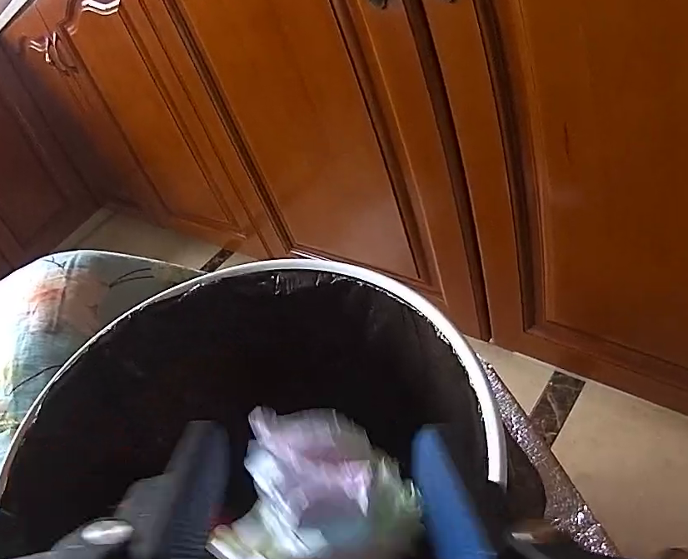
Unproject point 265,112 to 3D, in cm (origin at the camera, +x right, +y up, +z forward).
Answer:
(-10.7, 23.3, 68.8)

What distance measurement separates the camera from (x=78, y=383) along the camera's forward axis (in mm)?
215

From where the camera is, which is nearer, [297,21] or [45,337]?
[45,337]

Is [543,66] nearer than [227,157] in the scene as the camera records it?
Yes

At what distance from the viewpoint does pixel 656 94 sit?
0.35 metres

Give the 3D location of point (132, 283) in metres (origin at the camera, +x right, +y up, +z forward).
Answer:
(-0.184, -0.002, 0.425)

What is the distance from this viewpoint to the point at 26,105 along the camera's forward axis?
1.28 m

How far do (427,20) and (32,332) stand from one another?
42.2 centimetres

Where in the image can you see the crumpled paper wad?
(316, 513)

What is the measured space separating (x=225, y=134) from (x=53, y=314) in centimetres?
51.8

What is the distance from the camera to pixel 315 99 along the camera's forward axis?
0.60 meters

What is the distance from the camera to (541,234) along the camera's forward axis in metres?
0.54

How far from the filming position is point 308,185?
0.75m

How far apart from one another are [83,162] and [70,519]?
144.1 centimetres

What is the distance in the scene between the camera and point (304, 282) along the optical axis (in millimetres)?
225

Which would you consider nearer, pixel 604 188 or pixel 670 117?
pixel 670 117

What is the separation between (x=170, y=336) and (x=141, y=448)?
0.196 feet

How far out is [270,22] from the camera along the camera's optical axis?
550 mm
